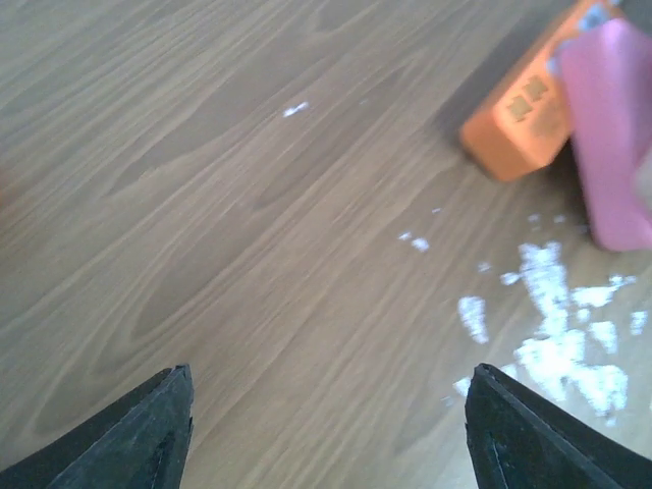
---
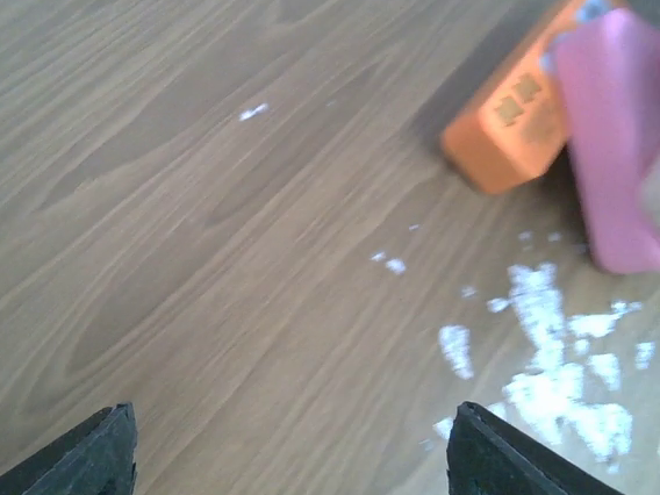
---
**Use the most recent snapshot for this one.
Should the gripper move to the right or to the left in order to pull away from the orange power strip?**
Left

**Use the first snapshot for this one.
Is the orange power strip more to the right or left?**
Right

